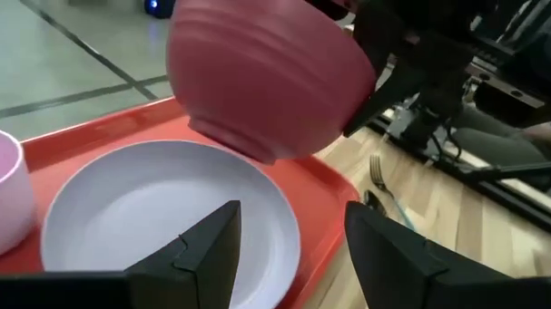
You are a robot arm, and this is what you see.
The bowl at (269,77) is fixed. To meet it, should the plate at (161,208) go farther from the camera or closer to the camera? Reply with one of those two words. closer
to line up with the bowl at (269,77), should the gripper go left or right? left
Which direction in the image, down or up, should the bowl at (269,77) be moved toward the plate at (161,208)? down
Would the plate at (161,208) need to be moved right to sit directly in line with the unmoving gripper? Yes.
